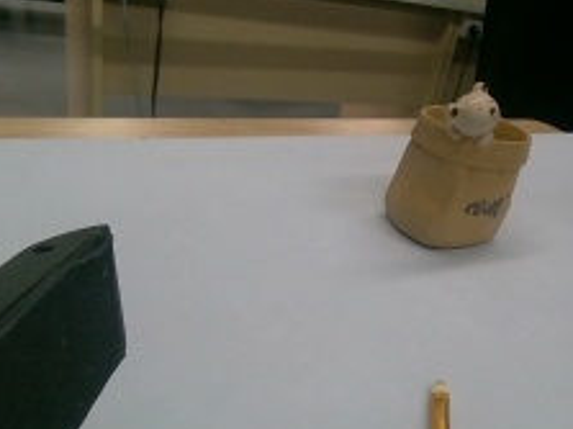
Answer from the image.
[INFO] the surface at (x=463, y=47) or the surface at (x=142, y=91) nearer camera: the surface at (x=142, y=91)
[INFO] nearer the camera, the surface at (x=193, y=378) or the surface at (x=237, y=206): the surface at (x=193, y=378)
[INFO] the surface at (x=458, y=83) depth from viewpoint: 6.6 ft
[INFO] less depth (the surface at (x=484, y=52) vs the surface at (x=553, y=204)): the surface at (x=553, y=204)
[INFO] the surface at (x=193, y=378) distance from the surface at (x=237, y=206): 0.5 ft
